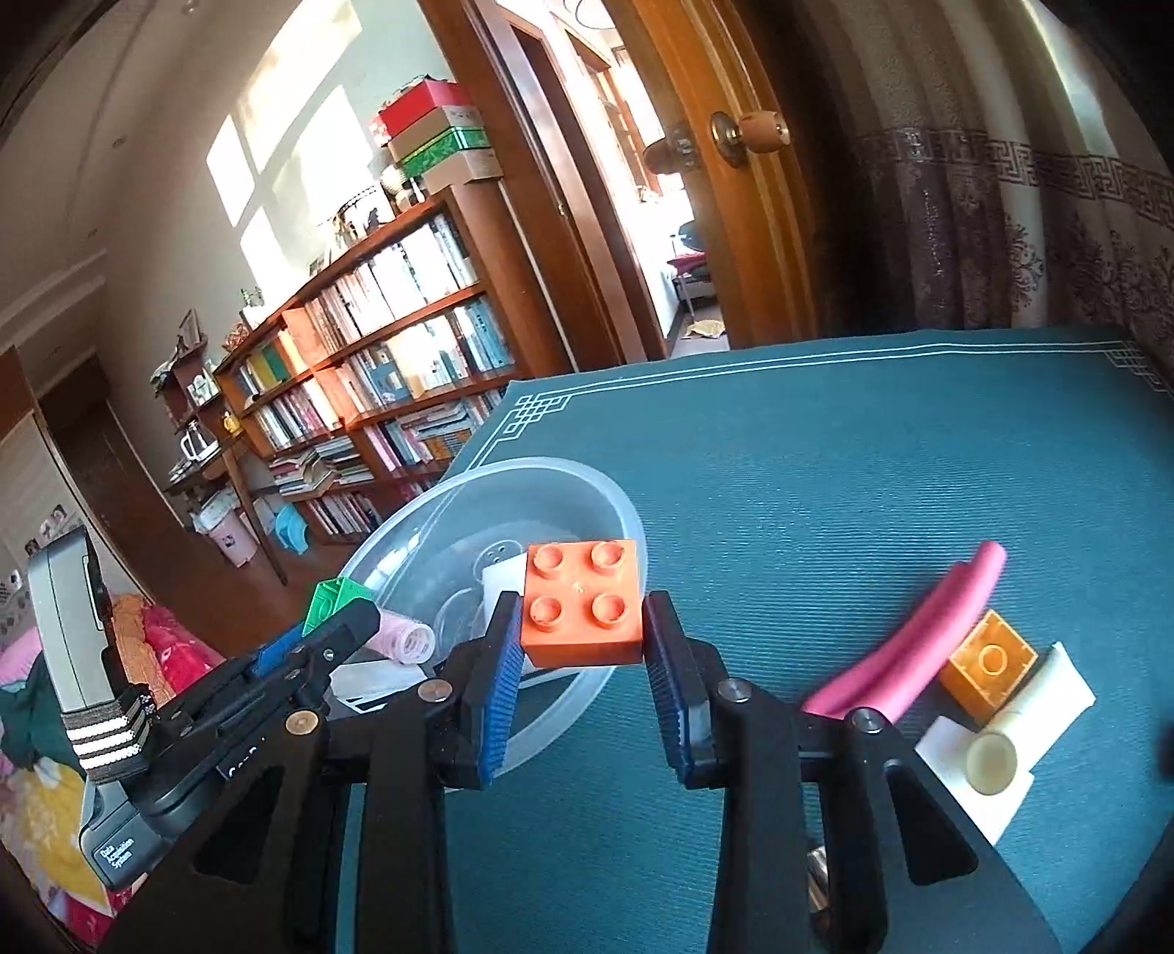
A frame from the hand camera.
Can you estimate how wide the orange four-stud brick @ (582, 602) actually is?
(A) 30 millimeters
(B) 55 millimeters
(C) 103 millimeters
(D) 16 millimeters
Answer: A
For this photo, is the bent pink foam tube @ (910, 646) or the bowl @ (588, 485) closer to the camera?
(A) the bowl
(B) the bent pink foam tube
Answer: B
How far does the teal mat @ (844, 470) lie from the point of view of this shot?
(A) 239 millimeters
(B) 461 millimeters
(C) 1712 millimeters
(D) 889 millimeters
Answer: A
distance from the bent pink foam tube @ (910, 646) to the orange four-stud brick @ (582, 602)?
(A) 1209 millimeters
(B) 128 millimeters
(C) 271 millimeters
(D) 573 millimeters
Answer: B
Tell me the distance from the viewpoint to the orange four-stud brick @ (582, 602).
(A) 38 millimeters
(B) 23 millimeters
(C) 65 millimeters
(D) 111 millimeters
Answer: D
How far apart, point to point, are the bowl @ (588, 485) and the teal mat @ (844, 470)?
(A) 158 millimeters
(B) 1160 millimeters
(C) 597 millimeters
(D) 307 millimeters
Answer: A
